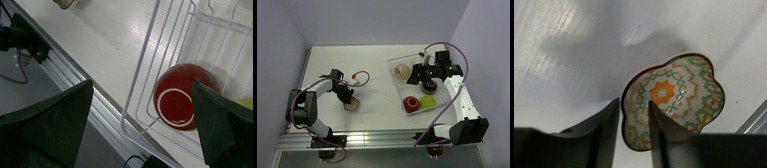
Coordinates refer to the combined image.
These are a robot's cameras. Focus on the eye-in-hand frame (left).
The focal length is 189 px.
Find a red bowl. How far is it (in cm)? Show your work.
Pixel: (177, 100)
Endpoints: (163, 121), (203, 67)
Size in pixels = √((203 − 163)² + (121 − 67)²) = 67 px
True size ≈ 10.8 cm
Distance = focal length × true size ÷ size in pixels = 189 × 10.8 ÷ 67 = 30.5 cm
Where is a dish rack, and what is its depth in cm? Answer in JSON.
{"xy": [153, 43], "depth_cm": 38.7}
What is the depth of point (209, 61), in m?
0.337
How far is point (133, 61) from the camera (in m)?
0.416
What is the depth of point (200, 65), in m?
0.345
